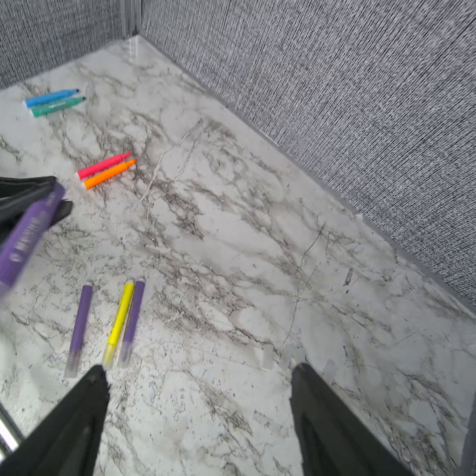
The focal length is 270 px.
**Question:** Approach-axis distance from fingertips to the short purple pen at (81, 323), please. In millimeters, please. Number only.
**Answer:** 246

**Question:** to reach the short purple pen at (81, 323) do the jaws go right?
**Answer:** no

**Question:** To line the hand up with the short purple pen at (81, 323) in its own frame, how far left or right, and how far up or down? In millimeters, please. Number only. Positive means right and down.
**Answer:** (-190, 215)

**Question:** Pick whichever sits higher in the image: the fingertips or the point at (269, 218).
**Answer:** the point at (269, 218)

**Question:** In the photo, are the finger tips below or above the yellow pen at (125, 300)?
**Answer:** below

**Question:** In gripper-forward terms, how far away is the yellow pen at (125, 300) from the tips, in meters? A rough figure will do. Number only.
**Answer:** 0.28

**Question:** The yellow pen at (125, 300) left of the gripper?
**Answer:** yes

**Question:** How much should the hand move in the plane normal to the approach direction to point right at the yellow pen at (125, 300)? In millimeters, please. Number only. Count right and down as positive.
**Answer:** (-129, 203)

